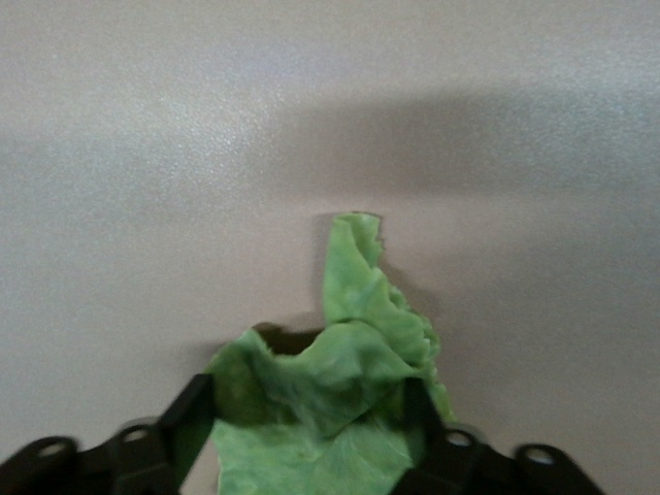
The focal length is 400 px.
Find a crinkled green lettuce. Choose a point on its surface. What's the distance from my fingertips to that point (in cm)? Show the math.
Where the fingertips would meet: pixel (308, 403), depth ≈ 16.4 cm
Crinkled green lettuce: pixel (307, 423), depth ≈ 14.8 cm
Forward = object depth - fingertip depth = 14.8 - 16.4 = -1.6 cm
Right of the fingertips ≈ 0.1 cm
Down from the fingertips ≈ 0.1 cm
Straight-line distance = √(forward² + right² + down²) = √((-1.6)² + 0.1² + 0.1²) = 1.6 cm
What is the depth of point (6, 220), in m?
0.150
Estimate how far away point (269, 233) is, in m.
0.145
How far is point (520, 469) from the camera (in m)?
0.100
